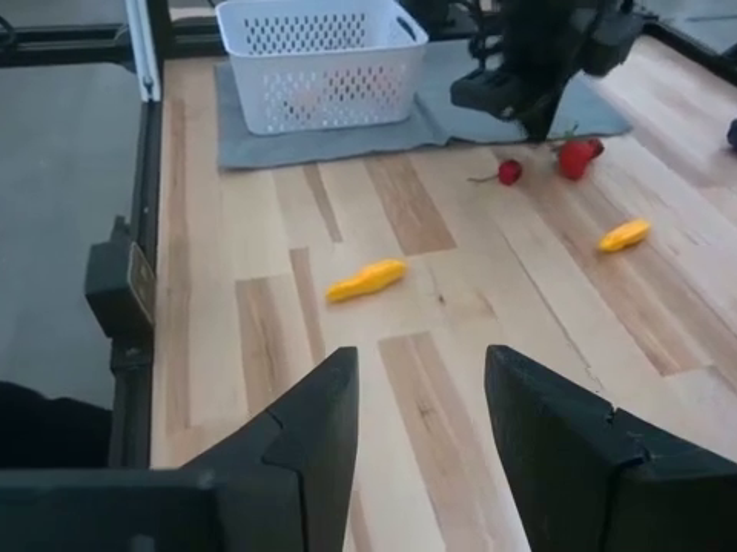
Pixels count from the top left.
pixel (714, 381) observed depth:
32.2 centimetres.
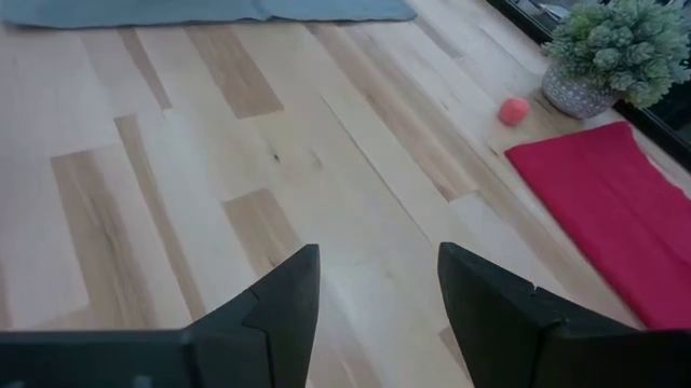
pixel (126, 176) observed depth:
23.8 centimetres.
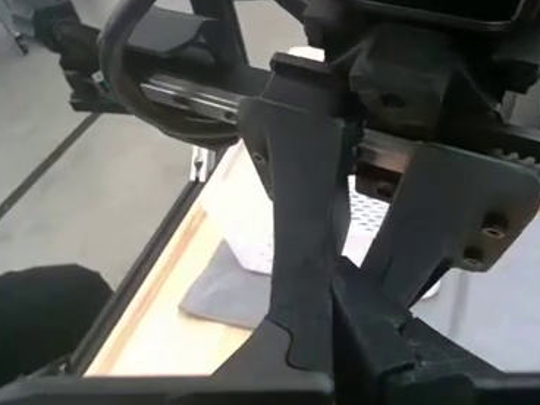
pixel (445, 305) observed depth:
35.8 centimetres.
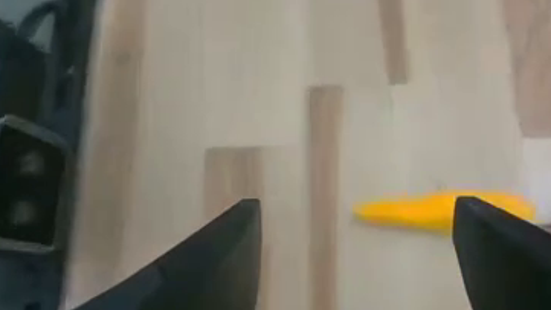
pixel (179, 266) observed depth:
7.4 centimetres.
